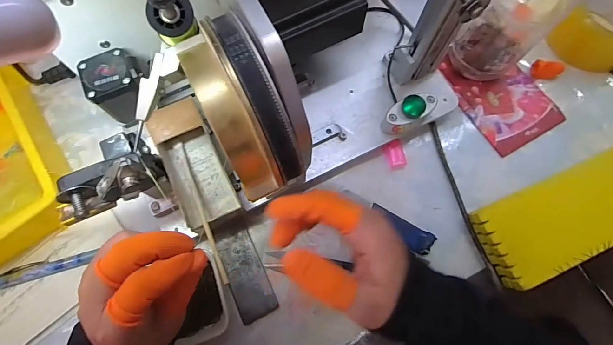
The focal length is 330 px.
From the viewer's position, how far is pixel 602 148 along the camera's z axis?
0.37 m

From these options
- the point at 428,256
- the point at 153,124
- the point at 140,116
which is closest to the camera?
the point at 140,116

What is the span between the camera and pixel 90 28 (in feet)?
0.88

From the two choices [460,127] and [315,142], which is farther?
[460,127]

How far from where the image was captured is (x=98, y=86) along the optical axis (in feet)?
0.90

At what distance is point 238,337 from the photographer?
318 millimetres

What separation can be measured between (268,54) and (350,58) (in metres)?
0.24

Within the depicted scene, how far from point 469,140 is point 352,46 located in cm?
17.2

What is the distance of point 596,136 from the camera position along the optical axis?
379 mm

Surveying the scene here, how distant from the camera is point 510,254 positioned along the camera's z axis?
0.32 metres

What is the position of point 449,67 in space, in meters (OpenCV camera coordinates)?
(0.172, -0.126, 0.404)

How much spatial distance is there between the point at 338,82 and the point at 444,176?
157mm

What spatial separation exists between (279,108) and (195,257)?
0.10m

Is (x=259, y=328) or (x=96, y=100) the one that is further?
(x=259, y=328)

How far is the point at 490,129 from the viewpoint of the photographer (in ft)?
1.26

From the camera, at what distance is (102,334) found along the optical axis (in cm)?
17.8

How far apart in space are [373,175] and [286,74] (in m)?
0.21

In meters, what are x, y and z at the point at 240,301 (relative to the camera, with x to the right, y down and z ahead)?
(-0.066, 0.128, 0.327)

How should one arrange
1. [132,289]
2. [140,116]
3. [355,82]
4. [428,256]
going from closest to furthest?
1. [132,289]
2. [140,116]
3. [428,256]
4. [355,82]

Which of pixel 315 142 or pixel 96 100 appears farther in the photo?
pixel 315 142

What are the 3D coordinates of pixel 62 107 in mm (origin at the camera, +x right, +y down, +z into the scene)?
(-294, -79, 387)

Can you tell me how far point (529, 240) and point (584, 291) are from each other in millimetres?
907

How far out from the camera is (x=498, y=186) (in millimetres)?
357
